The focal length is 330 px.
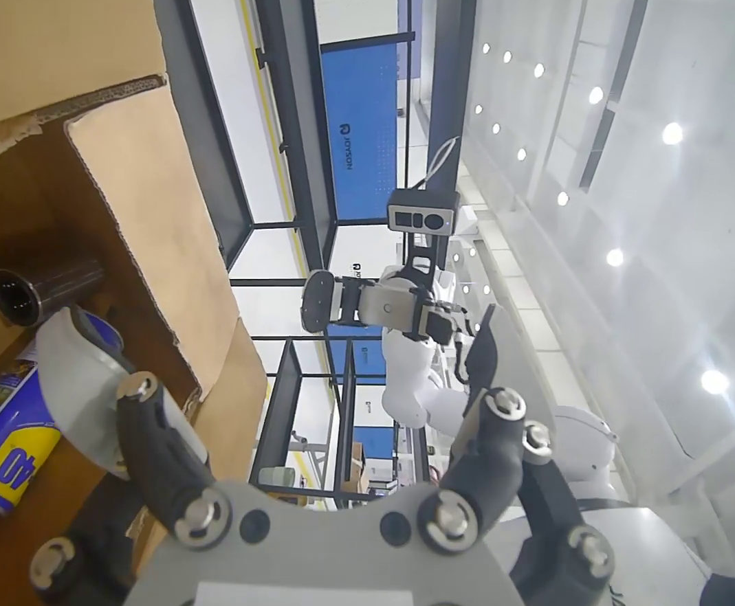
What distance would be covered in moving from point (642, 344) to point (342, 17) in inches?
200.13

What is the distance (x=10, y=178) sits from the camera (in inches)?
7.65

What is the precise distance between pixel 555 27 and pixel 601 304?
12.516 feet

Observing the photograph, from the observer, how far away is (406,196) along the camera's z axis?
1.056 ft

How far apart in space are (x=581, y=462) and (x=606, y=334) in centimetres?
544.3

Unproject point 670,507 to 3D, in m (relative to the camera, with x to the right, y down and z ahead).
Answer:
(3.836, 2.581, 4.269)

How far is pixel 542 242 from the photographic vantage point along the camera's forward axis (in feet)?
18.58

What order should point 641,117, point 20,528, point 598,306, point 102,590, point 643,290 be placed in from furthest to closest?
point 598,306, point 643,290, point 641,117, point 20,528, point 102,590

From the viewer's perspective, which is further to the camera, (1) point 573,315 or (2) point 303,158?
(1) point 573,315

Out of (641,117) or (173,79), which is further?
(641,117)

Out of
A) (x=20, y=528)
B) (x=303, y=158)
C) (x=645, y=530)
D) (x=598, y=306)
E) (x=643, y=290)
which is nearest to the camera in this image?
(x=20, y=528)

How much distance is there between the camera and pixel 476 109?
18.229 ft

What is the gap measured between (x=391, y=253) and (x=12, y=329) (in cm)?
343.0

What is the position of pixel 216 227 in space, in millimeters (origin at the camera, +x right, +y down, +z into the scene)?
(-489, -245, 1011)

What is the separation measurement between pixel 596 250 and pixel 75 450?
229.68 inches

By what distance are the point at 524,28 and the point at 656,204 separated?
121.91 inches

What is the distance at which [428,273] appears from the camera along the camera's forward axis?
1.251 feet

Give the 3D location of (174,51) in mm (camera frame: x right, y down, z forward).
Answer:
(-500, -663, 765)

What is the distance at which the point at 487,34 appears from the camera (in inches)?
187.92

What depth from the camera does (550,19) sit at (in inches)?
171.10

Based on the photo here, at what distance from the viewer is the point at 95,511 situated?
71 millimetres

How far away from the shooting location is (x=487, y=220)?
20.597 ft

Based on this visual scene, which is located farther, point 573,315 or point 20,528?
point 573,315
